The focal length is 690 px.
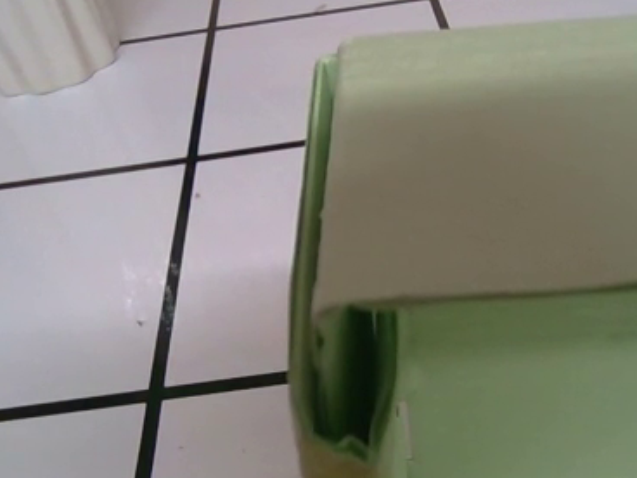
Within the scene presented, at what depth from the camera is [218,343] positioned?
0.582 ft

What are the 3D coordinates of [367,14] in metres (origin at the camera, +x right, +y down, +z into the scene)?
(0.022, -0.097, 0.308)

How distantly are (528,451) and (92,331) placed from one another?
0.400ft

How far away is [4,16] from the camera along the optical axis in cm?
27.5

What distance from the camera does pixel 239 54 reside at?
0.30 metres

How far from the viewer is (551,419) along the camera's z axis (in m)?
0.11

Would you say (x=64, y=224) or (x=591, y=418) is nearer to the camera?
(x=591, y=418)

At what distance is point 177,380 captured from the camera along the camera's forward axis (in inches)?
6.72

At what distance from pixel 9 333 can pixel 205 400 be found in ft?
0.22

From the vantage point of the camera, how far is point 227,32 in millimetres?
315

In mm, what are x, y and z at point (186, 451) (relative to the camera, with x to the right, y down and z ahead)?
(-30, 48, 155)

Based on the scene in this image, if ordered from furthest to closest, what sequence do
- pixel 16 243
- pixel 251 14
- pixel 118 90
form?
pixel 251 14 → pixel 118 90 → pixel 16 243

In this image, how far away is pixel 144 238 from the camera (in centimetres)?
21.5

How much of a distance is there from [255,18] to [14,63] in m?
0.10

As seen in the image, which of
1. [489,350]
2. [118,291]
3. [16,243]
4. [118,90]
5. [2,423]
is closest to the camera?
[489,350]

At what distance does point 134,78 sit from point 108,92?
0.01m

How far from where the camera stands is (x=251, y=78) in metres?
0.28

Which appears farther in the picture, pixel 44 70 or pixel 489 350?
pixel 44 70

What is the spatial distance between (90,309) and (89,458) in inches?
1.96

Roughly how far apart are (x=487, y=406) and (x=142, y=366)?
98mm

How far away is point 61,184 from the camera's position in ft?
0.80

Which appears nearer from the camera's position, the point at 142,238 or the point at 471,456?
the point at 471,456

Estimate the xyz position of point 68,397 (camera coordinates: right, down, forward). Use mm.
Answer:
(-62, 40, 173)
